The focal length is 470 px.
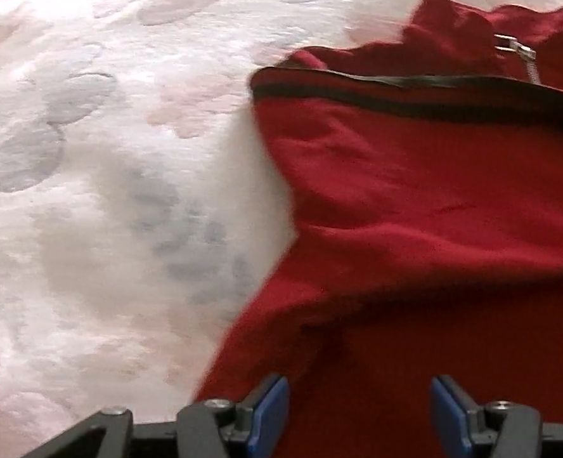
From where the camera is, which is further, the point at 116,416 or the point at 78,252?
the point at 78,252

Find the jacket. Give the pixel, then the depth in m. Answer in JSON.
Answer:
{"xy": [509, 210], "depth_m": 0.176}

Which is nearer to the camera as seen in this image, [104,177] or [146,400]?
[146,400]

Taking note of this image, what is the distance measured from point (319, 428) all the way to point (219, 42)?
0.887 ft

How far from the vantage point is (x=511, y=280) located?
0.15 m

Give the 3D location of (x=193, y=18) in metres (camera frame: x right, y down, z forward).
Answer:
(-0.076, -0.170, 0.354)

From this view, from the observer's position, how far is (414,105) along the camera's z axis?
221 mm

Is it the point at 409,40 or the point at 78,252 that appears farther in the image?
the point at 409,40

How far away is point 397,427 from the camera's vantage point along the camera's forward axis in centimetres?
14.1

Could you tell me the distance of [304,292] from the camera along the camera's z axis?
0.17 metres

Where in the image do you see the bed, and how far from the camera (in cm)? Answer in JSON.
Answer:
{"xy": [64, 141], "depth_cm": 28.1}

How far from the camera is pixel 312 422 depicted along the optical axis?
14.9 cm

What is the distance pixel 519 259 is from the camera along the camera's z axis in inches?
6.03

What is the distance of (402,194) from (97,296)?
5.59 inches

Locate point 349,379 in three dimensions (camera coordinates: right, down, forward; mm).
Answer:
(22, 51, 154)

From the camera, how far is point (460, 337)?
15.1 centimetres

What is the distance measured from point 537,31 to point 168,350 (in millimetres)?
301

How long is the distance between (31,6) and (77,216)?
1.327 ft

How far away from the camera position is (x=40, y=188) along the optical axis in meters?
0.26
